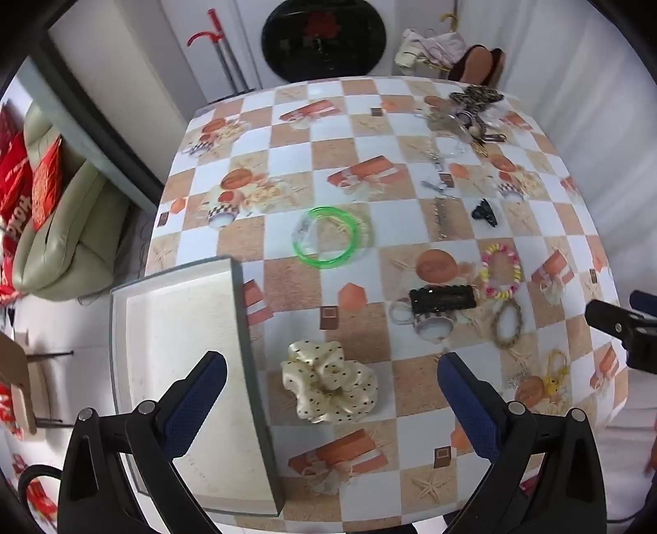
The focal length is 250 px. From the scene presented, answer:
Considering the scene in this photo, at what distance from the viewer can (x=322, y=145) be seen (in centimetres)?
34.5

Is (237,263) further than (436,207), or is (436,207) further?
(436,207)

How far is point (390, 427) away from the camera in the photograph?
226 millimetres

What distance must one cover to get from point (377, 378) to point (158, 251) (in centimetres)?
34.2

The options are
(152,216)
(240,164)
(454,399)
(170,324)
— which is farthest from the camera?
(152,216)

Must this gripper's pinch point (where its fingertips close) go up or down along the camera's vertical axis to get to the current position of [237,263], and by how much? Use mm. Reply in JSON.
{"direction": "up", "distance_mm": 53}

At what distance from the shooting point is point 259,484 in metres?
0.208

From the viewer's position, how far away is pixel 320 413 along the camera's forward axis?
20.5cm

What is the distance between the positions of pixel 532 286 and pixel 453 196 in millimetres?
164

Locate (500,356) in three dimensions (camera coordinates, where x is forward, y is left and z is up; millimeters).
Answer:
(236, -197, -89)

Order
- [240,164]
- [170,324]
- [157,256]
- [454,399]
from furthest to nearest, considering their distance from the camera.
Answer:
[240,164] > [157,256] > [170,324] > [454,399]

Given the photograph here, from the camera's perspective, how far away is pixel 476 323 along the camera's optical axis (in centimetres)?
25.1

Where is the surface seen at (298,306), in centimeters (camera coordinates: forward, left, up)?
(27.4, 3.5, -2.9)

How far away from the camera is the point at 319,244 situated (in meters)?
0.295

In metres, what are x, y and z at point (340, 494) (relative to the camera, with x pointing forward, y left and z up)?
(0.203, -0.010, -0.234)

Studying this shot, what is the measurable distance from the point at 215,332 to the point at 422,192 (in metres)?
0.313

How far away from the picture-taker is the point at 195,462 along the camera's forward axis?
0.215 m

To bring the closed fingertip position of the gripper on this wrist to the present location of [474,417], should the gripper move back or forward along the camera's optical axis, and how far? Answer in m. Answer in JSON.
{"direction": "back", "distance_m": 0.062}

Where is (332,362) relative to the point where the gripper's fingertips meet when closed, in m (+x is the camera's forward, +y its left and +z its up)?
(0.084, -0.002, -0.038)

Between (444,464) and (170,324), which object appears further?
(170,324)

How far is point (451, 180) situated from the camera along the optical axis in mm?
312

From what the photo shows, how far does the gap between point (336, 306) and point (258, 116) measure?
1.227 ft

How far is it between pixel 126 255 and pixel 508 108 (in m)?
1.599

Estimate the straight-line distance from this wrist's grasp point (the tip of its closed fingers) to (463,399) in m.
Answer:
0.073

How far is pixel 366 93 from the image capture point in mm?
380

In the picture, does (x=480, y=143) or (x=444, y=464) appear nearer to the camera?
(x=444, y=464)

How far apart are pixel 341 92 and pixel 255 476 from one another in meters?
0.609
